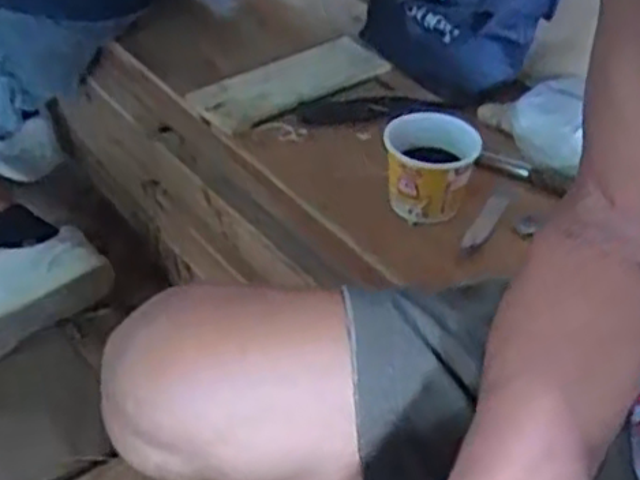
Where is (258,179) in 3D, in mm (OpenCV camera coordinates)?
(-66, -66, 909)

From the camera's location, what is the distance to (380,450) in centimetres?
48.3

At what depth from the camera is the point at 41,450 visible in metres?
0.975

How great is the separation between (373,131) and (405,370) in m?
0.498

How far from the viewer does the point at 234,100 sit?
3.106ft

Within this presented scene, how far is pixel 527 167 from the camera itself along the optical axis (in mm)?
890

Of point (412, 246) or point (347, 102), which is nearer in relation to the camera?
point (412, 246)

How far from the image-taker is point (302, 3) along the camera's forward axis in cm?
125.3

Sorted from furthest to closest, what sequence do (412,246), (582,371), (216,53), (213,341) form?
(216,53), (412,246), (213,341), (582,371)

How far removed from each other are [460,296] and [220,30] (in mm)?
678

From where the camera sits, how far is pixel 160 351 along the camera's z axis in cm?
47.4

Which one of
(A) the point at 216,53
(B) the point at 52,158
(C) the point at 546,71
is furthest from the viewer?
(B) the point at 52,158

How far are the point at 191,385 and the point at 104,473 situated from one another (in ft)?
1.721

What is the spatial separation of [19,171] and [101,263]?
31.5 centimetres

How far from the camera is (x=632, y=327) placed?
0.435 meters

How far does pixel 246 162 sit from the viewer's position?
916mm

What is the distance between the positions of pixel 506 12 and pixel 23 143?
696 millimetres

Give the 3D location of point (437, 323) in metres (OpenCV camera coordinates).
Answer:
(0.070, 0.050, 0.498)

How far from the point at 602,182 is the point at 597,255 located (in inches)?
2.08

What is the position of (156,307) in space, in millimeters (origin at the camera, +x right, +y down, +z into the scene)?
(-93, 38, 491)

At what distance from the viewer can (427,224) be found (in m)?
0.828

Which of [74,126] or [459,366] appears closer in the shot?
[459,366]

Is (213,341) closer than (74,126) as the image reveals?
Yes
